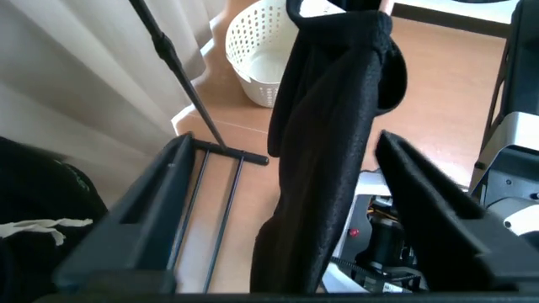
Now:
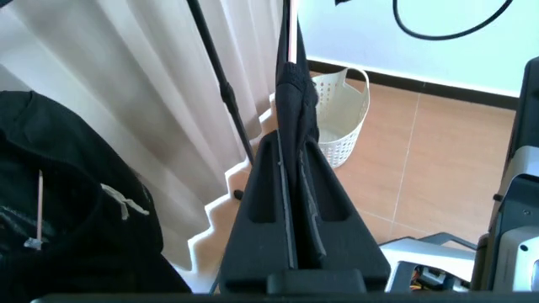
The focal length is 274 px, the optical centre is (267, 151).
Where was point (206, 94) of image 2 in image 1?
[132, 35]
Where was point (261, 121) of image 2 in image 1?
[203, 54]
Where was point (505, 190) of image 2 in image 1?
[490, 160]
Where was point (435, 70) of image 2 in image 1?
out of view
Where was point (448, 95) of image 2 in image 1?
[400, 13]
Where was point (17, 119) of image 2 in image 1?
out of view
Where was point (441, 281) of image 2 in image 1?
[390, 204]
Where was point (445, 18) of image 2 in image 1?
out of view
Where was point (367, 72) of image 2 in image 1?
out of view
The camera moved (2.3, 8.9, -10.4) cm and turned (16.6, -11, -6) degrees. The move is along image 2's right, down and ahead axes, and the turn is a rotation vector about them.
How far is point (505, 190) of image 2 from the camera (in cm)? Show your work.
In image 1: (490, 160)
Lens distortion: small
Corrected for the turn = (490, 160) rotated by (-16.6, 11, 6) degrees = (611, 289)
Shift in x = 611 − 505 = 106 px
Pixels from centre = 611 − 267 = 344 px
Depth = (focal length × move right − pixels from centre × move ahead) / shift = (274 × 2.3 − 344 × (-10.4)) / 106 = (630.2 − (-3577.6)) / 106 = 4207.8 / 106 = 39.7 cm
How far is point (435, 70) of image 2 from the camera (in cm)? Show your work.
In image 1: out of view, so can't triangulate
Depth by eye ≈ 142.4 cm
